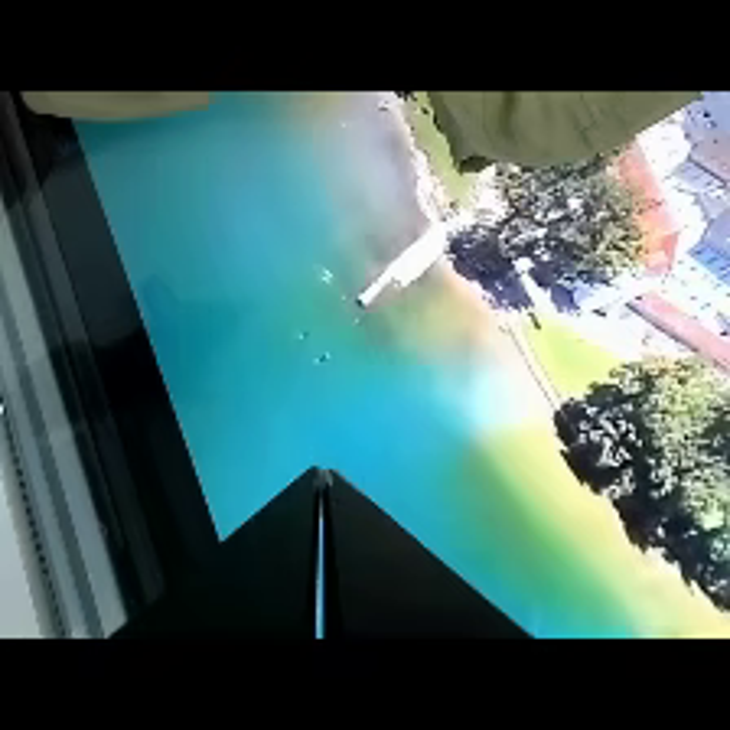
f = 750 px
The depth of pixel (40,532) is 43.5 cm.
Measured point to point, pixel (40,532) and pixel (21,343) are 13.0 cm apart.
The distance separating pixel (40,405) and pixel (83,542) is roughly 9.4 cm.
